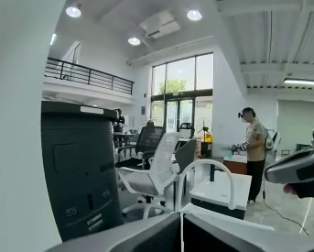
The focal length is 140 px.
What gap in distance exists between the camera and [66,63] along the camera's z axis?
15.162 feet

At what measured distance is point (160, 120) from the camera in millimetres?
6334

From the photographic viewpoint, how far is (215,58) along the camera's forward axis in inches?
191.67

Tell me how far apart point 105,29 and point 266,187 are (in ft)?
26.094

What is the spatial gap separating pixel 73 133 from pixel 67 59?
568.0cm

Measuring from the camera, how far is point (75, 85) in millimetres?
4736

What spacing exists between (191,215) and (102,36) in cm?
688.4

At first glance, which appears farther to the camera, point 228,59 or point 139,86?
point 139,86

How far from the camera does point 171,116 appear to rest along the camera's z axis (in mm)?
6031

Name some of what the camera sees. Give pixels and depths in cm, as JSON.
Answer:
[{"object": "faucet", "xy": [231, 178], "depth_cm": 40.4}]

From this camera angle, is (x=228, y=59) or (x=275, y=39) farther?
(x=228, y=59)

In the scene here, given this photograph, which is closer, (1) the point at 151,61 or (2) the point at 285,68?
(2) the point at 285,68

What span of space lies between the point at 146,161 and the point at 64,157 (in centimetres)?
122.7

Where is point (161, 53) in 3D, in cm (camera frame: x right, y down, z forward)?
(13.7, -319.6, 589.4)

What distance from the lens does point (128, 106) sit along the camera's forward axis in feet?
22.604

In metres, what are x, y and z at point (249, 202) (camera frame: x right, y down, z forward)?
(1.753, 1.449, 2.010)

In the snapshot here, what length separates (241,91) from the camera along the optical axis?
399.4cm

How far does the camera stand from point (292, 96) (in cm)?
340.4
